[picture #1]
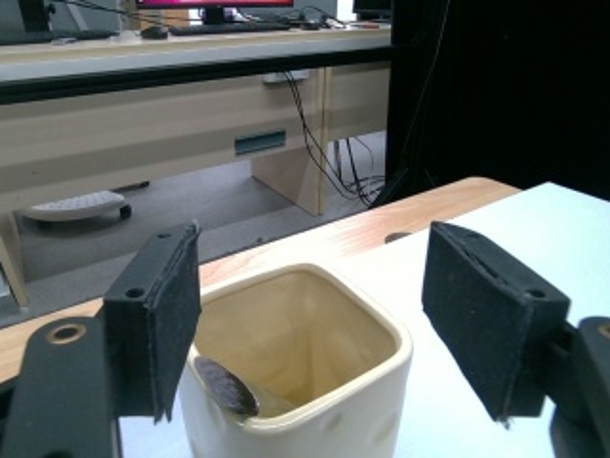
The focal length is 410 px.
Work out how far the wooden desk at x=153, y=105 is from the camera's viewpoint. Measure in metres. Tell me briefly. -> 1.24 m, roughly.
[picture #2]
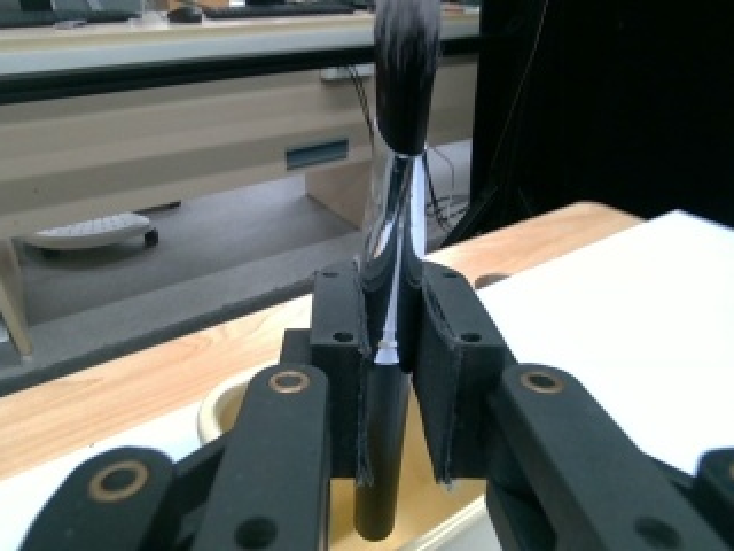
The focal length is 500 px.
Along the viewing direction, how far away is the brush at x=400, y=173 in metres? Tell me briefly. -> Looks like 0.08 m.
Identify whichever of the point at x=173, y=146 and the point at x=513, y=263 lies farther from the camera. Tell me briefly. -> I'd go with the point at x=173, y=146.
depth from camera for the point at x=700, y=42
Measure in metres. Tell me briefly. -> It's roughly 1.11 m from the lens.
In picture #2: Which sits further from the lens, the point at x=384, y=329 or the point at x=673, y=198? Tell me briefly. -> The point at x=673, y=198, I'd say.
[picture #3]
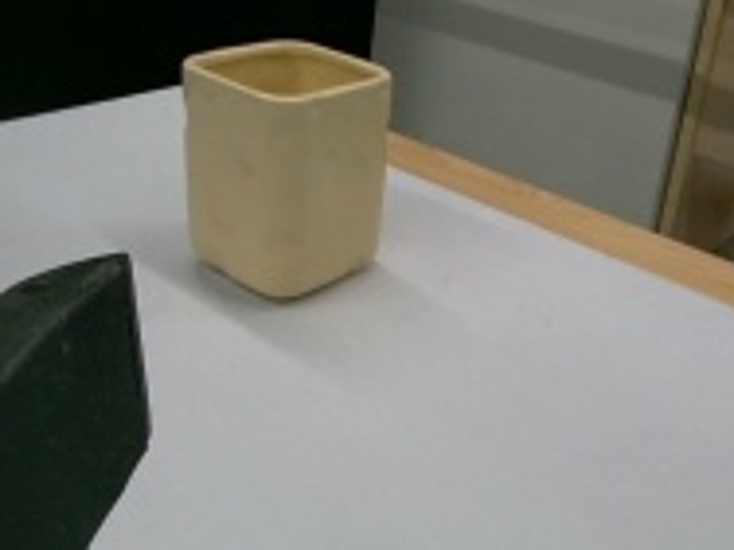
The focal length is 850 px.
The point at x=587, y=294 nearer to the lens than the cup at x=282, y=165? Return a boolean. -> False
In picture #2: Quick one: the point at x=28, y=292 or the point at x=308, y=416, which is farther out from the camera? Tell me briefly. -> Farther: the point at x=28, y=292
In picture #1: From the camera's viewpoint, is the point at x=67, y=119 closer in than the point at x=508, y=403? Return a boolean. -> False
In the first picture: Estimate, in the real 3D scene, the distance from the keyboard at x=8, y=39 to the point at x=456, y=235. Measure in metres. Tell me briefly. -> Approximately 1.52 m.
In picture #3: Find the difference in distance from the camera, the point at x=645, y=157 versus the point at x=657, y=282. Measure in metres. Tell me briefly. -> By about 1.09 m.
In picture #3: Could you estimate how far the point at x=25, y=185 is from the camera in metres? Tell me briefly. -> 0.54 m, roughly.
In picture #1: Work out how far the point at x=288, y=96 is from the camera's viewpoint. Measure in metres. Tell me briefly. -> 1.50 m or so.
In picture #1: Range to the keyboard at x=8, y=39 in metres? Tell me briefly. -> That's 1.15 m.
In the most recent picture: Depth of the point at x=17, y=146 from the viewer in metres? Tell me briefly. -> Looks like 0.59 m.
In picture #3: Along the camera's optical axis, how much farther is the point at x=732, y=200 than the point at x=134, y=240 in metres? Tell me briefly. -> The gap is 1.37 m.
